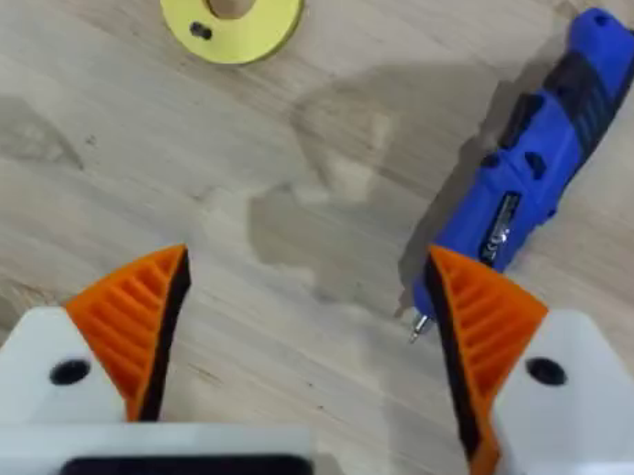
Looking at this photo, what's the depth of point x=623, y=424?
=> approximately 0.089 meters
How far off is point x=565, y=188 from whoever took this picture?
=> approximately 0.315 meters
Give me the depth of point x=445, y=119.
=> approximately 0.335 meters
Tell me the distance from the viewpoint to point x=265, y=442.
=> approximately 0.112 meters
